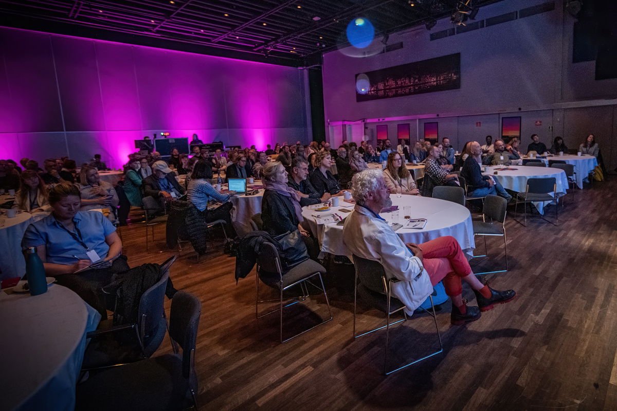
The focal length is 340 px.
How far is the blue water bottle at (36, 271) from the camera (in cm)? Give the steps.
Edge pixels: (30, 247), (39, 295)
True size ≈ 29.6 cm
Apparent size = √((39 - 30)² + (295 - 247)²) = 49 px
Depth = focal length · true size / apparent size = 340 · 29.6 / 49 = 205.4 cm
